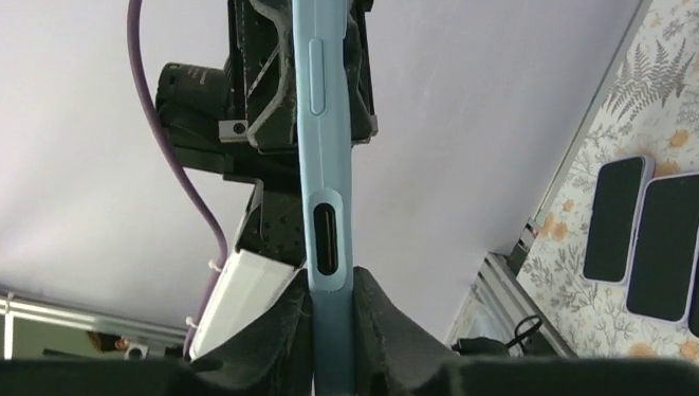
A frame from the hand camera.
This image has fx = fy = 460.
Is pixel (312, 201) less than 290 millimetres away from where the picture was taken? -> Yes.
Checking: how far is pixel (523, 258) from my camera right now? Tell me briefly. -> The camera sees pixel (523, 258) at a depth of 742 millimetres.
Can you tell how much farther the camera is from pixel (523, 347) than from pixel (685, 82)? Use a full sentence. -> The depth offset of pixel (523, 347) relative to pixel (685, 82) is 136 millimetres.
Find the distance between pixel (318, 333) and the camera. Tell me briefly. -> Along the camera's viewing axis, pixel (318, 333) is 116 millimetres out.
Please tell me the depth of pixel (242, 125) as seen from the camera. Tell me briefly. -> The distance between the lens and pixel (242, 125) is 228 millimetres.
